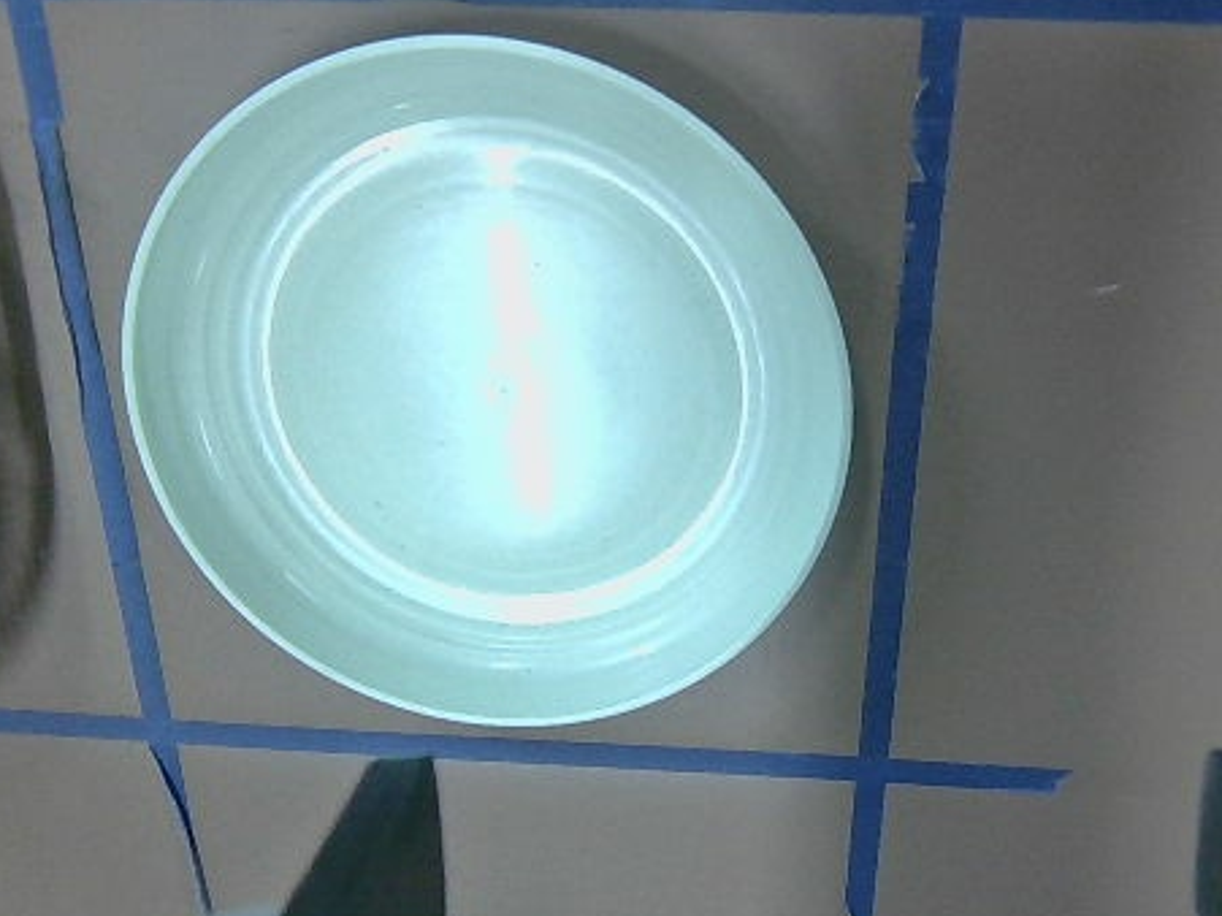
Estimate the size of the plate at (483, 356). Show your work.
Physical span ≈ 19.5 cm
Edge pixels: (125, 380), (849, 380)
Span in the image = 849 − 125 = 724 px
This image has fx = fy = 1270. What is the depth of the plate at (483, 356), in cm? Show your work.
Distance from the camera = focal length × physical span ÷ span in the image = 1270 × 19.5 ÷ 724 = 34.2 cm
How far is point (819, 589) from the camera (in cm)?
38.5
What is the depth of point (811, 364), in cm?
33.8
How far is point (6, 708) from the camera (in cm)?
42.4
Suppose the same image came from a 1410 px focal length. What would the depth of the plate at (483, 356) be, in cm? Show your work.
Distance from the camera = focal length × physical span ÷ span in the image = 1410 × 19.5 ÷ 724 = 38.0 cm
